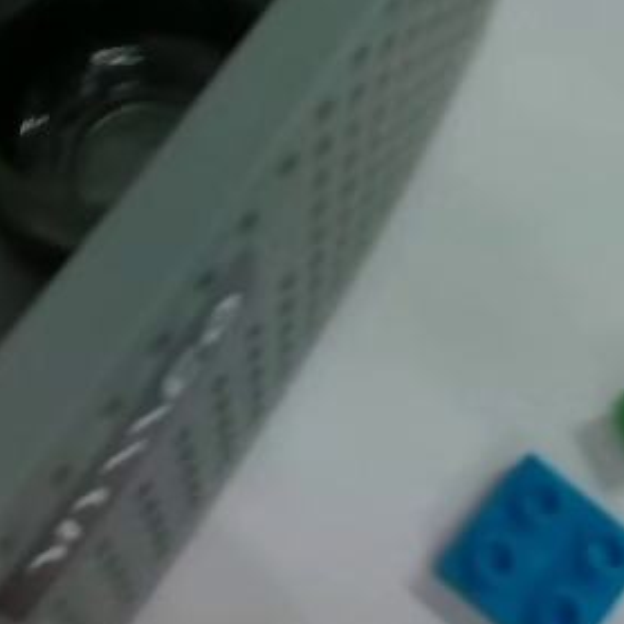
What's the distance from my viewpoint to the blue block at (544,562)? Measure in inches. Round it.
11 inches
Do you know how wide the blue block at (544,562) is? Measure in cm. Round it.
3 centimetres
